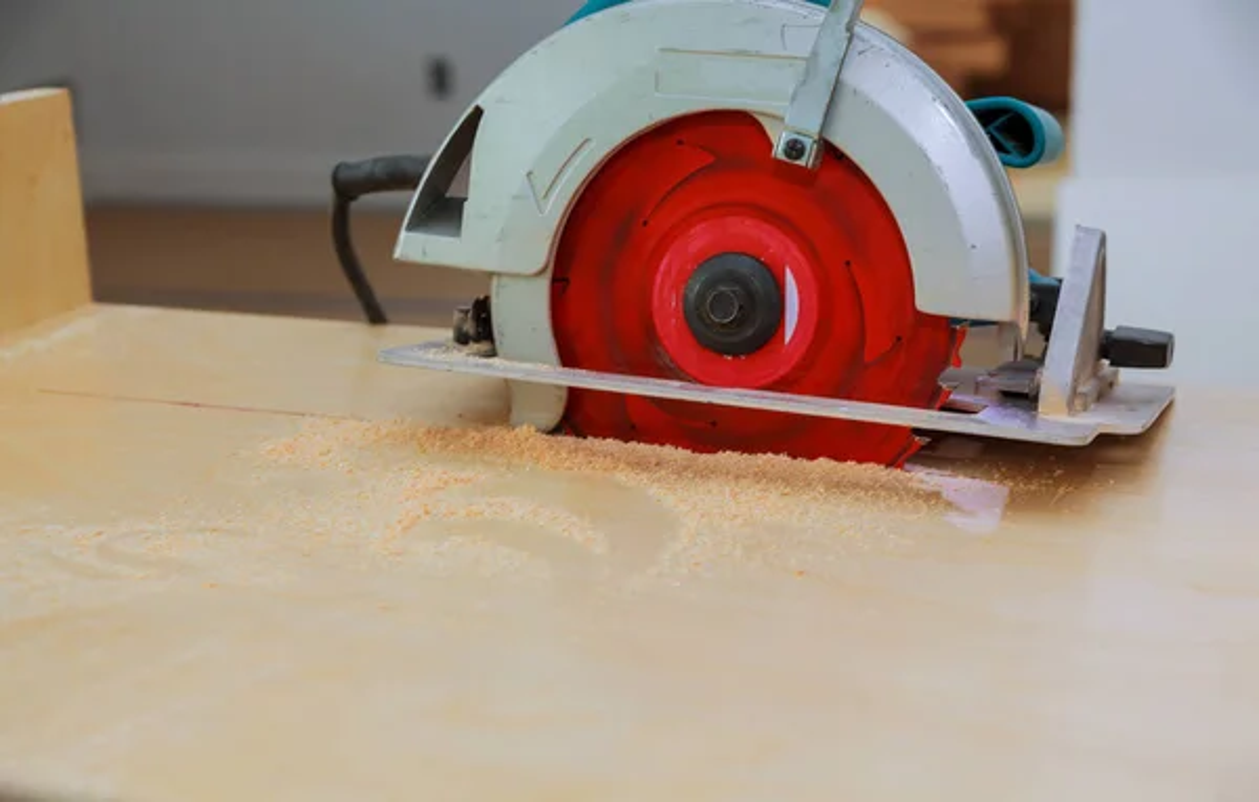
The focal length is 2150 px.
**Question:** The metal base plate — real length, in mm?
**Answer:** 330

